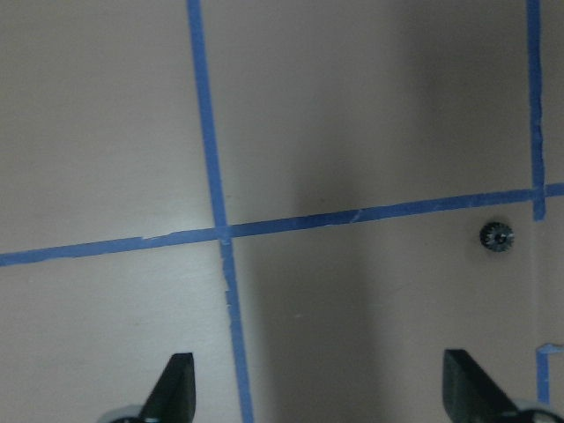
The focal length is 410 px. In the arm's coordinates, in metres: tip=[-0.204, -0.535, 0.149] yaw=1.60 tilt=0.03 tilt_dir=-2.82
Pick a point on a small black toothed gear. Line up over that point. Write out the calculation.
Small black toothed gear: at (496, 235)
Where the gripper would land: (303, 267)
Offset right in the picture: about 0.149 m
Offset up in the picture: about 0.024 m
Picture right, in the arm's axes = (cos(yaw), sin(yaw)) = (cos(1.60), sin(1.60)) = (-0.029, 1.000)
Picture up, in the arm's axes = (-sin(yaw), cos(yaw)) = (-1.000, -0.029)
Move = offset right * picture right + offset up * picture up = 0.149 * (-0.029, 1.000) + 0.024 * (-1.000, -0.029) = (-0.028, 0.148) m
Goal = tip + move = (-0.204, -0.535) + (-0.028, 0.148) = (-0.232, -0.387) m
Length of the move = sqrt((-0.028)^2 + 0.148^2) = 0.151 m
Lined up before moving (within 0.02 m)? 0.151 >= 0.02, so no
